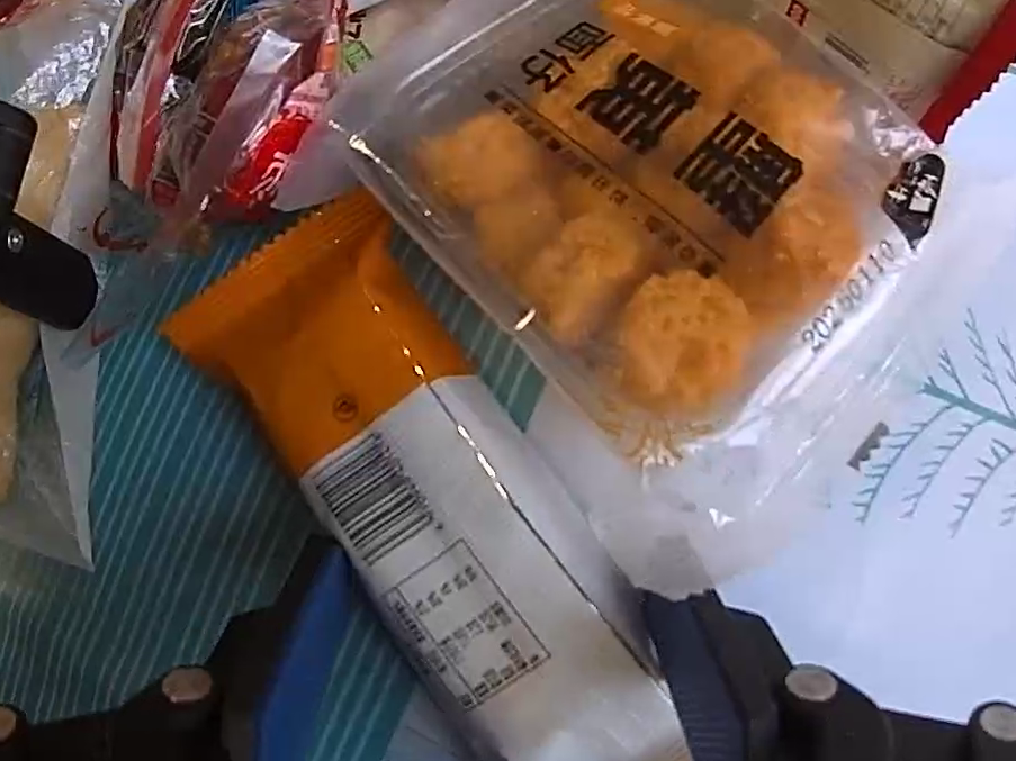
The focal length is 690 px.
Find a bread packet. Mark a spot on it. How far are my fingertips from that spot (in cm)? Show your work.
Where the fingertips would meet: pixel (502, 561), depth: about 12.9 cm
Bread packet: pixel (478, 559), depth: about 11.2 cm
Ahead = object depth - fingertip depth = 11.2 - 12.9 = -1.7 cm
Right of the fingertips: about -0.4 cm
Down from the fingertips: about -0.5 cm
Total distance = sqrt(ahead^2 + right^2 + down^2) = sqrt((-1.7)^2 + (-0.4)^2 + (-0.5)^2) = 1.8 cm
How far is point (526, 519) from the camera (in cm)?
11.5
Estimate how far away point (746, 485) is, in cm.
10.4
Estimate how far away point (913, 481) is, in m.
0.126
